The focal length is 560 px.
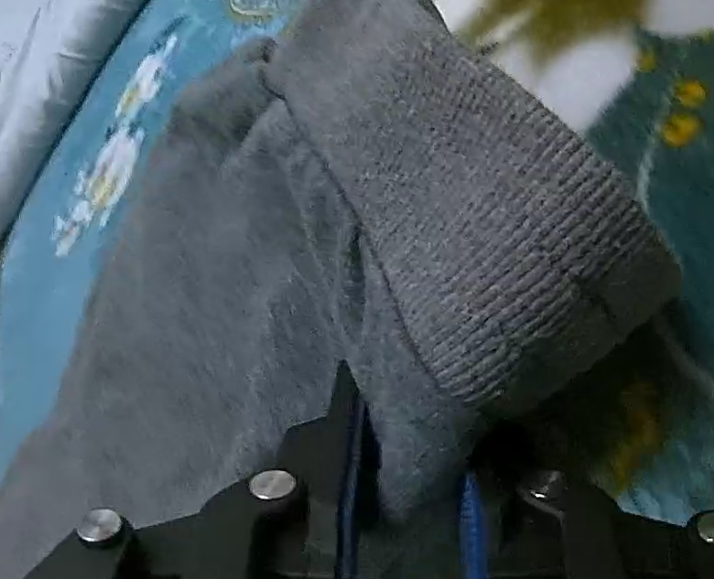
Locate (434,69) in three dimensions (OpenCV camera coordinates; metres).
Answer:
(0.014, -0.040, 0.097)

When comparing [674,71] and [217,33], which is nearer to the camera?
[674,71]

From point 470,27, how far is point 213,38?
0.760 ft

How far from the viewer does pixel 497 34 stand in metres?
0.167

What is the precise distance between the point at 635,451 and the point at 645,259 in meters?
0.056

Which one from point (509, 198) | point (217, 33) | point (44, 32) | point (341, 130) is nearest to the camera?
point (509, 198)

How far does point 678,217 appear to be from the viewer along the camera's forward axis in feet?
0.376

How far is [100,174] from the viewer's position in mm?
443

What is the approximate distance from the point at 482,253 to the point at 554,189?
1.5cm

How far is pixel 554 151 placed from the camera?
0.081m

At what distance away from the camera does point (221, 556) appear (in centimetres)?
6.6

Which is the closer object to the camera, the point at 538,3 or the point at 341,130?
the point at 341,130

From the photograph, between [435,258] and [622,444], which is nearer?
[435,258]

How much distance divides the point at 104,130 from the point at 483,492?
496 millimetres

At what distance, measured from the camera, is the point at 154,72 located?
0.415m

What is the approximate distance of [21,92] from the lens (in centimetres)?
61.1

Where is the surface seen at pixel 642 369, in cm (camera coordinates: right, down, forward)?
(6.4, 1.9, 11.5)

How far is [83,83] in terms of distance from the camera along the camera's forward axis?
1.828 feet

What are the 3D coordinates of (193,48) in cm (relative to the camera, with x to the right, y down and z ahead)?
(-12.1, -17.1, 36.8)

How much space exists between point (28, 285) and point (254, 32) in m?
0.390

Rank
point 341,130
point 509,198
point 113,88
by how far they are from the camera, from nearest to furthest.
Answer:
1. point 509,198
2. point 341,130
3. point 113,88

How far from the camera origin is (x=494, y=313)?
3.32 inches
